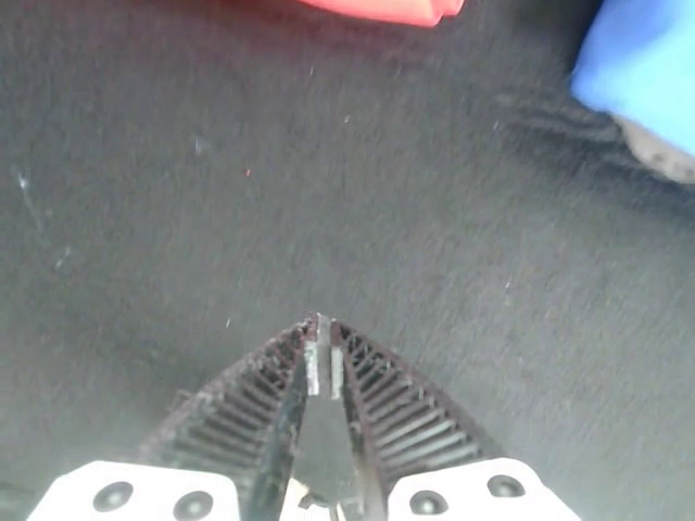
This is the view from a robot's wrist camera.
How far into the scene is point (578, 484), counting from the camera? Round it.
The camera is 25 cm from point (578, 484).
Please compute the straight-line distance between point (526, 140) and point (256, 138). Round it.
Roughly 11 cm in a straight line.
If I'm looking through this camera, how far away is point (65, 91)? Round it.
It's 20 cm away.
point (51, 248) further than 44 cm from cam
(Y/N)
N
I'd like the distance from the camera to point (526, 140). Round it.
That's 21 cm.
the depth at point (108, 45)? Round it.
Maybe 19 cm.
